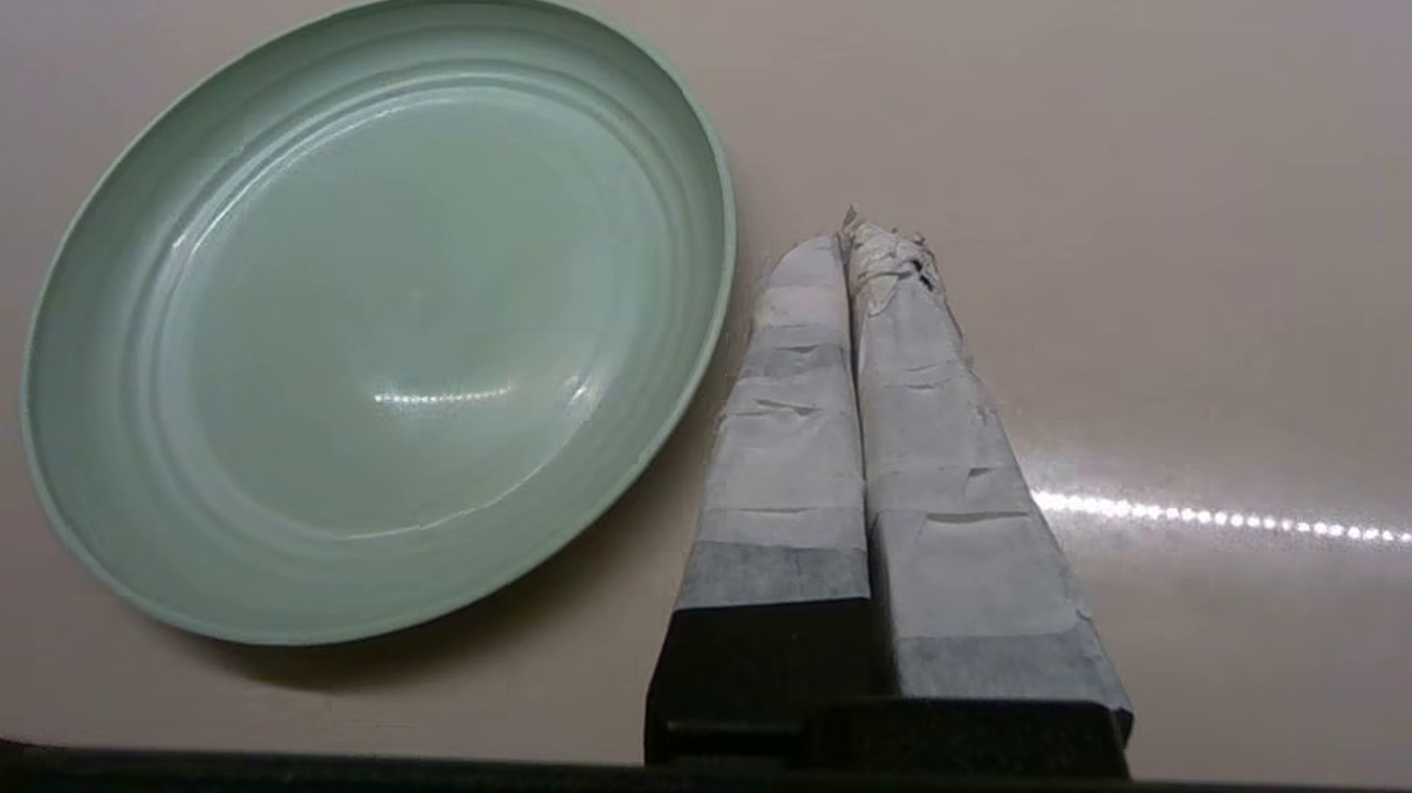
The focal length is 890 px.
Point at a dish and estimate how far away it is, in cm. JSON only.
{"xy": [373, 315], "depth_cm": 25.9}
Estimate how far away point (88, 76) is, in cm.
31.0
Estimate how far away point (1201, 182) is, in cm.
25.2
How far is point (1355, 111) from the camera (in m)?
0.257
